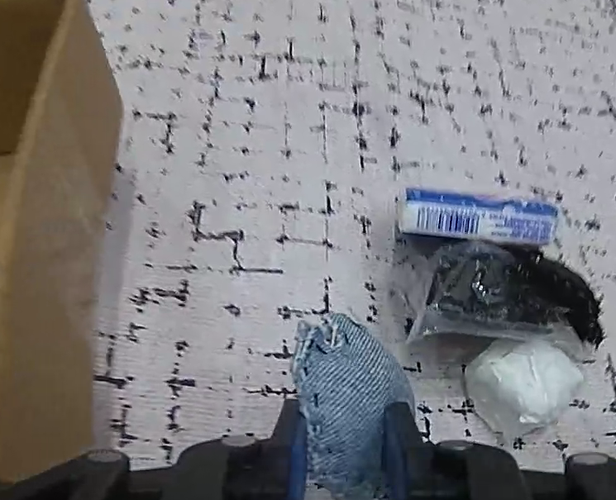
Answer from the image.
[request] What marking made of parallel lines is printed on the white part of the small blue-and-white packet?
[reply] A barcode is printed on it.
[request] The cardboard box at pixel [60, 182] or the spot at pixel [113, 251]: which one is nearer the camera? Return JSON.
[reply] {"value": "cardboard box at pixel [60, 182]"}
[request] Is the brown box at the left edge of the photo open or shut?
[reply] Open
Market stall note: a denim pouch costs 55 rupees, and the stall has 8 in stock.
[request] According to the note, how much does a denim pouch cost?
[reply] 55 rupees
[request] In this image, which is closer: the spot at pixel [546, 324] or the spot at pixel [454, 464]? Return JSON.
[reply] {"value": "spot at pixel [454, 464]"}
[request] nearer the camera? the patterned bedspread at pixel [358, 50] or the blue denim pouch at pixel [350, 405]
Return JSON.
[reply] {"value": "blue denim pouch"}
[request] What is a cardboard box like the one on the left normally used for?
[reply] It is used for storing or carrying things.
